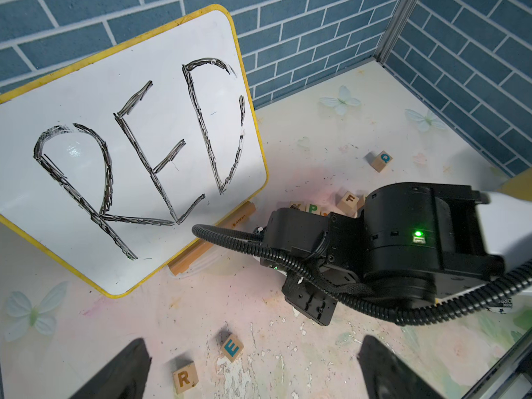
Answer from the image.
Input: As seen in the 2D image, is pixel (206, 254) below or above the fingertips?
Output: above
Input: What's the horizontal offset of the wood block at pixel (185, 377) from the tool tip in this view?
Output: 0.107m left
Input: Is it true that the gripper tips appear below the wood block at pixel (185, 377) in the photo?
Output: no
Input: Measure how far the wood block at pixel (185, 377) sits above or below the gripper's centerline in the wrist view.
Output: 0.292m down
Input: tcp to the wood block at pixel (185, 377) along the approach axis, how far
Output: approximately 0.146m
